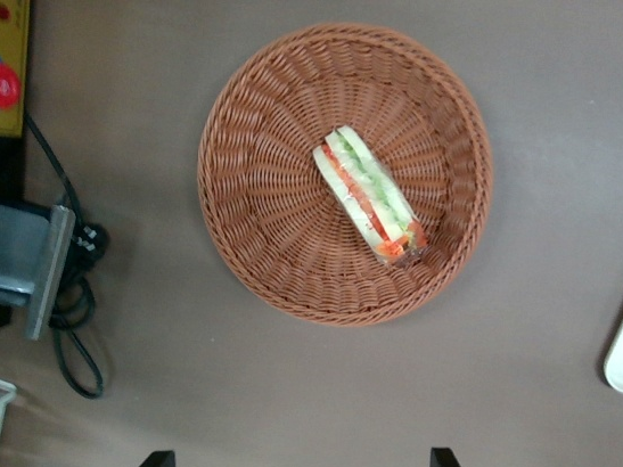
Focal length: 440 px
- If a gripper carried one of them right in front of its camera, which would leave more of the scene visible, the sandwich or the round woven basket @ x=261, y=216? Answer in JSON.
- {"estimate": "the sandwich"}
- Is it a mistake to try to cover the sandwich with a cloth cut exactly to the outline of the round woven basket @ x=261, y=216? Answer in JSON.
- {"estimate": "no"}
